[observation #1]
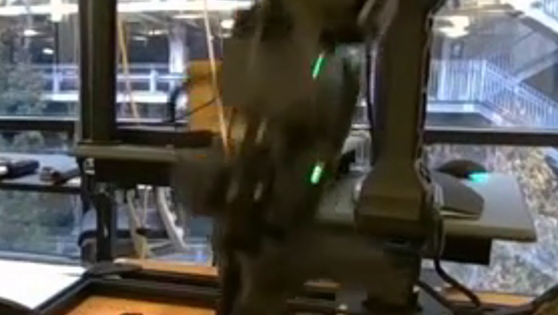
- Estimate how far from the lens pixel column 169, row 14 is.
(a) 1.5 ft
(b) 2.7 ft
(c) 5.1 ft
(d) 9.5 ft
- d
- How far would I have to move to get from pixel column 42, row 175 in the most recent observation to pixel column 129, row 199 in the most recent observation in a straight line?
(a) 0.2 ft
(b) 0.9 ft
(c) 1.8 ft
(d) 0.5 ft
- c
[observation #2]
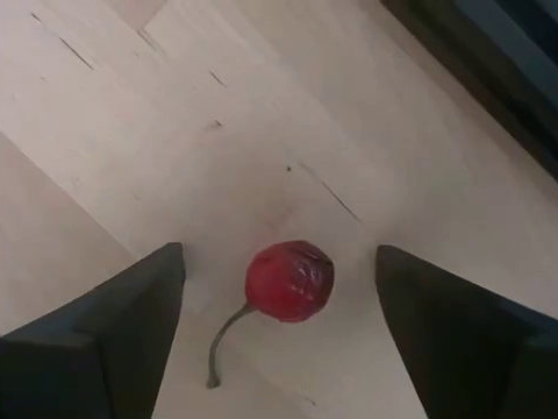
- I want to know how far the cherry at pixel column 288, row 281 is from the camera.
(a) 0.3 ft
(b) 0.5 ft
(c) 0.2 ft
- a
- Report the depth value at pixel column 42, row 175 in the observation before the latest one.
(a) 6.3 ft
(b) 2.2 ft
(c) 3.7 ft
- a
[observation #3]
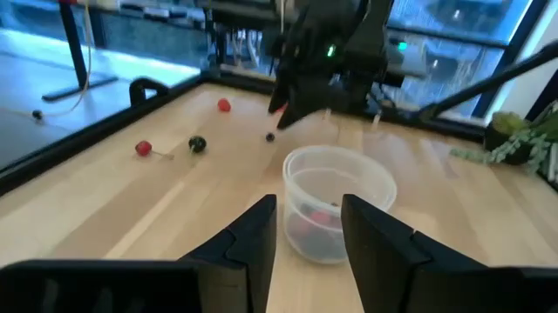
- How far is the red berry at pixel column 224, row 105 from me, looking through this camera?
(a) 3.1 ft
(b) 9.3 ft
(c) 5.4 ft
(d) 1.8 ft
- d
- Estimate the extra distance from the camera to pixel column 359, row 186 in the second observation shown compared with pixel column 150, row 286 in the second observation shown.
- 0.1 ft
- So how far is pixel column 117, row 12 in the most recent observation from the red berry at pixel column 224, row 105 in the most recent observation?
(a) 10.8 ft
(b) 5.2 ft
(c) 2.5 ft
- b
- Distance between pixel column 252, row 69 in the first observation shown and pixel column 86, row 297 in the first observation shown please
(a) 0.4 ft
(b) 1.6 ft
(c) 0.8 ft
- b
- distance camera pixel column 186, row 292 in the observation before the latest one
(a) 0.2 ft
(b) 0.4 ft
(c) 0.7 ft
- b
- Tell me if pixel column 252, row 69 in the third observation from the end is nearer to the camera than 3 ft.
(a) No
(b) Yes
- b
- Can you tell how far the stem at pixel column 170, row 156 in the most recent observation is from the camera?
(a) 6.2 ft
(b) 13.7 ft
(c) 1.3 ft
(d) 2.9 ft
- c
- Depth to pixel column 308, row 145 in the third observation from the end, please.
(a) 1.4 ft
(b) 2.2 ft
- a
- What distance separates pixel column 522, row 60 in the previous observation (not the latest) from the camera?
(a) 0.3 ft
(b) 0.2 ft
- a
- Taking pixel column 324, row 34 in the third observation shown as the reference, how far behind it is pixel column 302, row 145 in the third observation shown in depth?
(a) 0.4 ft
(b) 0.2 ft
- a
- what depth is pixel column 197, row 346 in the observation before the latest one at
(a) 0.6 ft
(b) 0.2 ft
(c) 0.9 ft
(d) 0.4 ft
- d
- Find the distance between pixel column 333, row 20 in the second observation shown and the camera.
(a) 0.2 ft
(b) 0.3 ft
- b
